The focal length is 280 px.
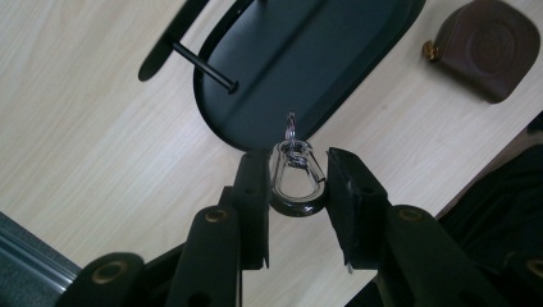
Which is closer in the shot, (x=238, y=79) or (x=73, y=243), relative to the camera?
(x=238, y=79)

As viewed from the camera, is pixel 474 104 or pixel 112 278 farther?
pixel 474 104

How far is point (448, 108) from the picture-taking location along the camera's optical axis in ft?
1.10

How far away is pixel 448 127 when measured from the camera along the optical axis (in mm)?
339

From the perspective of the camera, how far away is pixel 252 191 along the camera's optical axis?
0.08 metres

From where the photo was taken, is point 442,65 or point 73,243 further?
point 73,243

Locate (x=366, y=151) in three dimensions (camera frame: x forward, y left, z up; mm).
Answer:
(340, -117, 3)

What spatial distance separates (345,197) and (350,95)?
265 mm

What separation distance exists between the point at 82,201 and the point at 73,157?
5.4cm

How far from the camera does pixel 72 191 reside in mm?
335

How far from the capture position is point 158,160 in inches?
13.08

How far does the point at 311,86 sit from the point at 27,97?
326 millimetres

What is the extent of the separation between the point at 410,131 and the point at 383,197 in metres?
0.30

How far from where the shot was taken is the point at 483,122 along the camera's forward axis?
0.34 m

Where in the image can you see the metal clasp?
[295,178]

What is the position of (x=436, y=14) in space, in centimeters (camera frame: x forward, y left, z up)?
(31.6, -18.8, 16.0)

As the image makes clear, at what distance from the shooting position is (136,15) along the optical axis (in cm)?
30.4

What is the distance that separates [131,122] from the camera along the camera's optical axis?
1.063 feet
